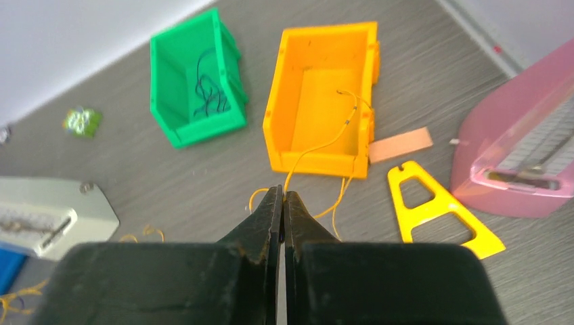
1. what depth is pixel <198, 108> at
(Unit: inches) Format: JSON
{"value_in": 18.9}
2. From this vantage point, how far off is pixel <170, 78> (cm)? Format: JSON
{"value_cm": 46.4}
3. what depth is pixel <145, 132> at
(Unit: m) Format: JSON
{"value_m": 0.506}
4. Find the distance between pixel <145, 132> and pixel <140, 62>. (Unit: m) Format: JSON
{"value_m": 0.163}
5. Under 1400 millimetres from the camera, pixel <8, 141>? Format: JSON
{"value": true}
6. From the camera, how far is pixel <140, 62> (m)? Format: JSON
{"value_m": 0.570}
